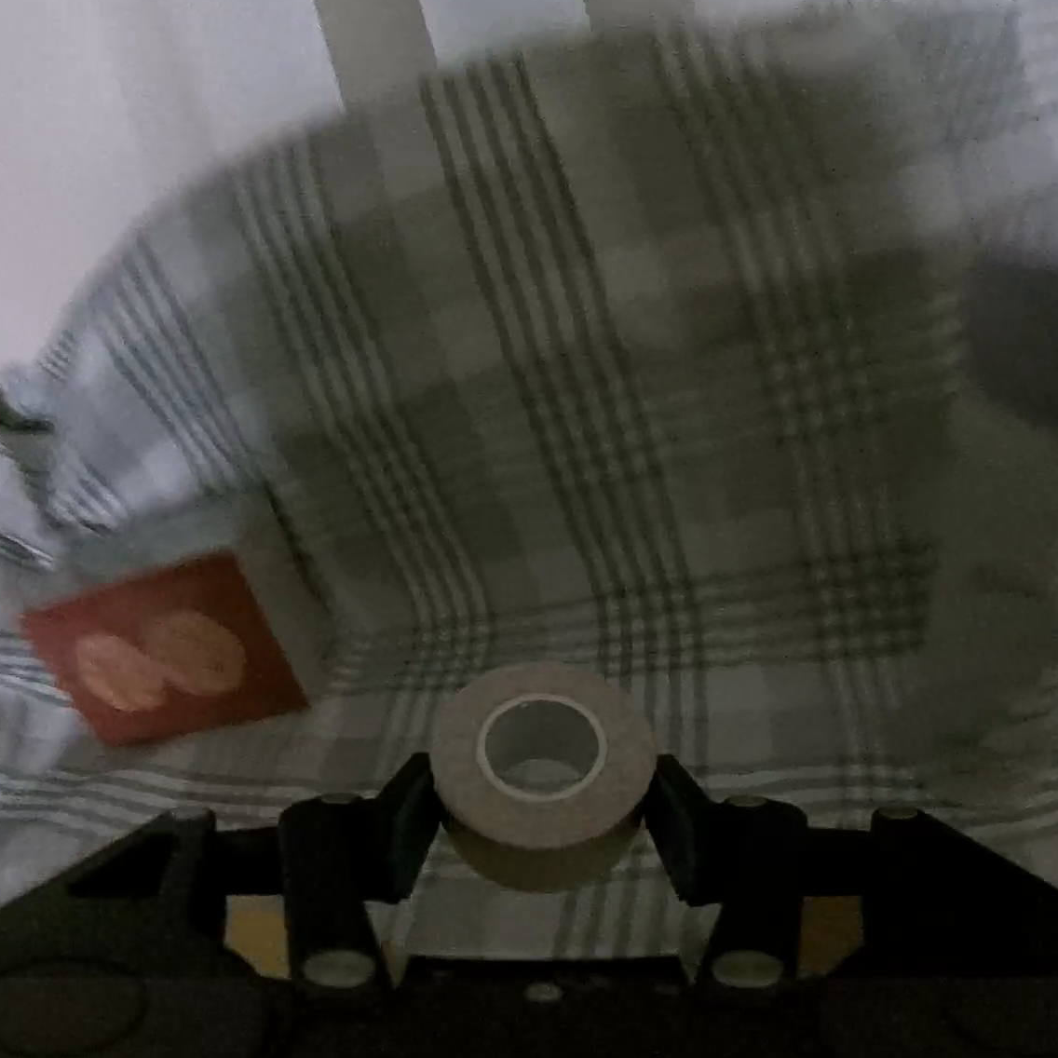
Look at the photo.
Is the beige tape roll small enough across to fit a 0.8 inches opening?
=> No
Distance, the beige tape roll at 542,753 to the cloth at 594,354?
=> 6.7 inches
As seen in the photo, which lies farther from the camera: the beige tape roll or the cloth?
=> The cloth
